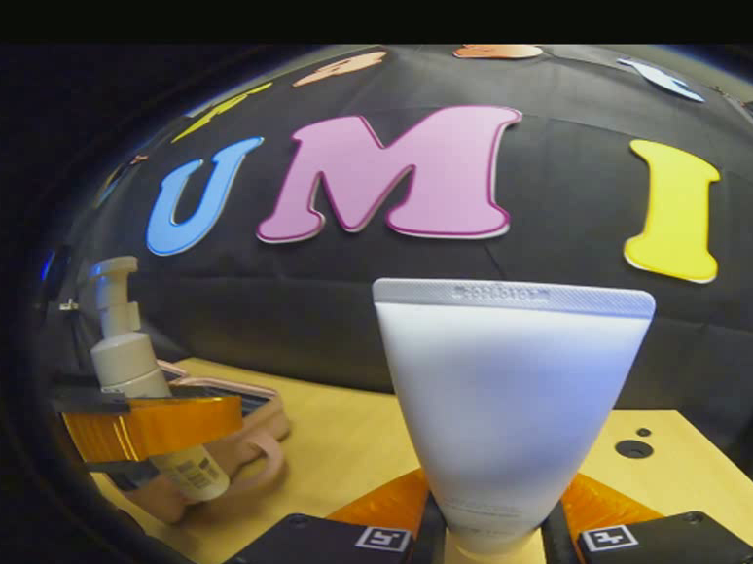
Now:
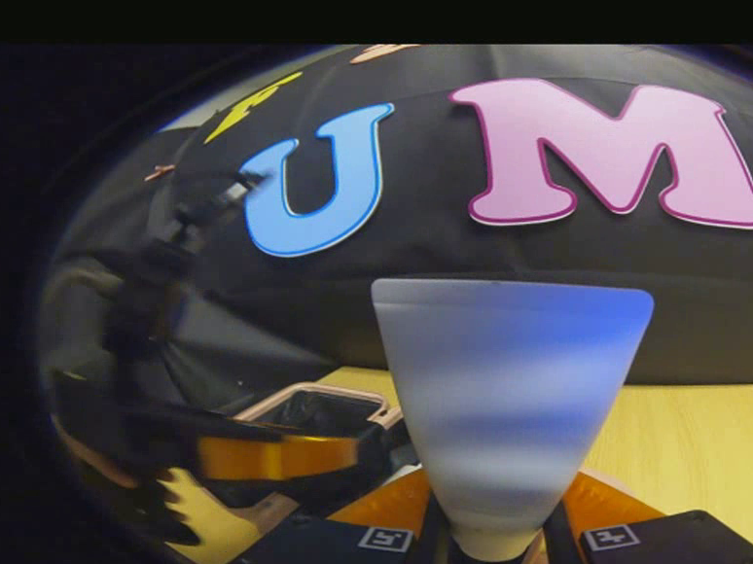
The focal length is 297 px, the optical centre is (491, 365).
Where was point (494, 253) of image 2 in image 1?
[268, 263]
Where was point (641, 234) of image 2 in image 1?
[366, 249]
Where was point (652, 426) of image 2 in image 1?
[367, 428]
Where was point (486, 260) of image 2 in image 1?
[263, 272]
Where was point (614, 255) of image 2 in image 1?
[344, 264]
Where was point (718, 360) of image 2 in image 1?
hidden
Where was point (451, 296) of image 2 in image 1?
moved
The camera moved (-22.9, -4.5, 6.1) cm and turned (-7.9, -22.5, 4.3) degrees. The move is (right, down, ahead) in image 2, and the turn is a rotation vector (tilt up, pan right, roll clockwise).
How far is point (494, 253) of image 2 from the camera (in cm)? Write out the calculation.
In image 1: (268, 263)
Lens distortion: too large to triangulate
Estimated depth ≈ 35.9 cm
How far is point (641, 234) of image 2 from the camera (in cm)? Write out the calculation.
In image 1: (366, 249)
Lens distortion: too large to triangulate
Estimated depth ≈ 29.2 cm
